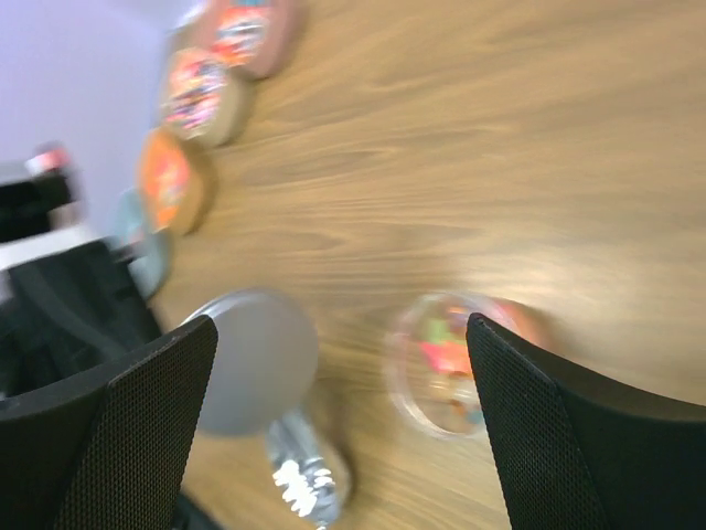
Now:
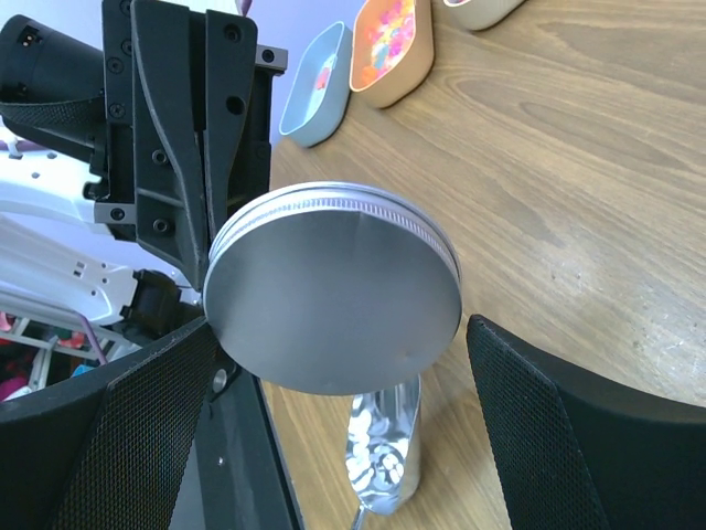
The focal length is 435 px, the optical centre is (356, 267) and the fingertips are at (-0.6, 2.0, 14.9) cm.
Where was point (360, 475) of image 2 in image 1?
[304, 504]
